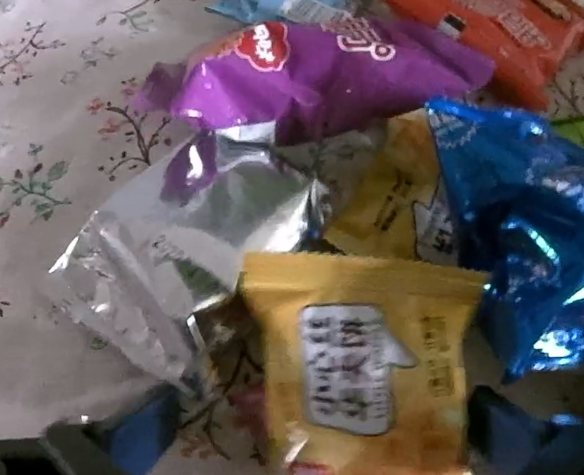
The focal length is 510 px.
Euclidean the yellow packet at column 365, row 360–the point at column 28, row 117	18.9 cm.
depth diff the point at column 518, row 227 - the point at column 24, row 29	-12.4 cm.
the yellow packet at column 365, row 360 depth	12.7 cm.
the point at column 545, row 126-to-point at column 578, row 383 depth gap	2.0 cm.
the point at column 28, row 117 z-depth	21.3 cm.
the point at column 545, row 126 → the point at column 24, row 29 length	27.2 cm.
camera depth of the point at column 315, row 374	12.5 cm.
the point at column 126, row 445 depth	10.4 cm.
